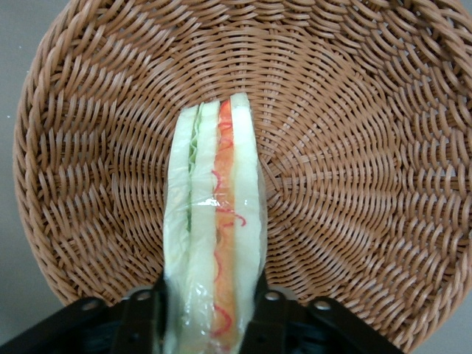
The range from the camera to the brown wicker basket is 0.20 metres.
